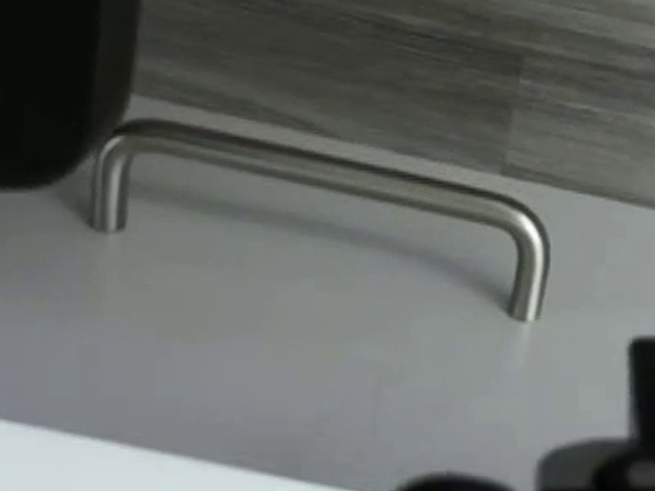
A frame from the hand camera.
Looking at the spot at pixel (513, 390) and the spot at pixel (612, 281), the one further back is the spot at pixel (612, 281).
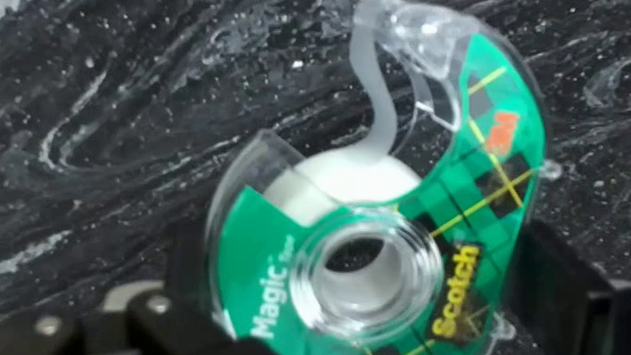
Looking at the green plaid label at (463, 190) and the spot at pixel (144, 92), the one further back is the spot at pixel (144, 92).
